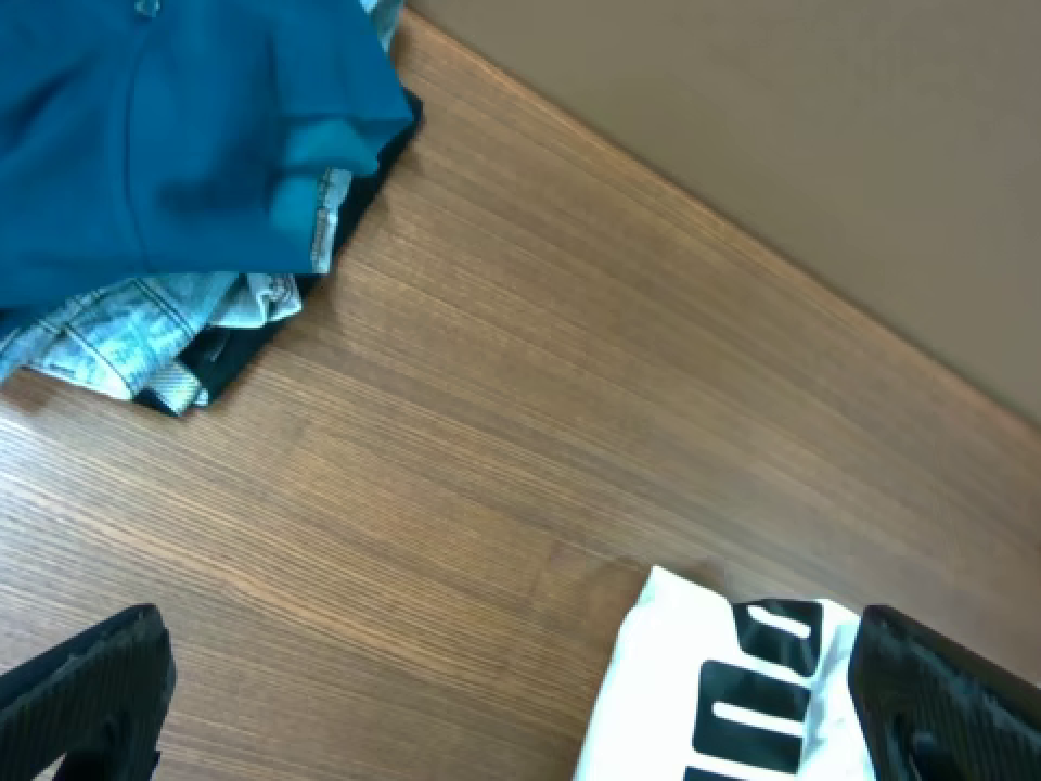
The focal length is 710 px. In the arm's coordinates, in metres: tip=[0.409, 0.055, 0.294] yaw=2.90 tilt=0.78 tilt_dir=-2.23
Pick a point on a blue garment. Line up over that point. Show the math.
Blue garment: at (61, 155)
Spot straight below the gripper: (294, 583)
Error right in the image ≈ -0.114 m
Error up in the image ≈ 0.170 m
Image right, in the arm's axes = (cos(yaw), sin(yaw)) = (cos(2.90), sin(2.90)) = (-0.971, 0.239)
Image up, in the arm's axes = (-sin(yaw), cos(yaw)) = (-0.239, -0.971)
Move = error right × image right + error up × image up = -0.114 × (-0.971, 0.239) + 0.170 × (-0.239, -0.971) = (0.070, -0.192) m
Target = tip + move = (0.409, 0.055) + (0.070, -0.192) = (0.479, -0.137) m
Distance to move = √(0.070² + (-0.192)²) = 0.204 m
Lined up to begin with (within 0.02 m)? 0.204 ≥ 0.02, so no
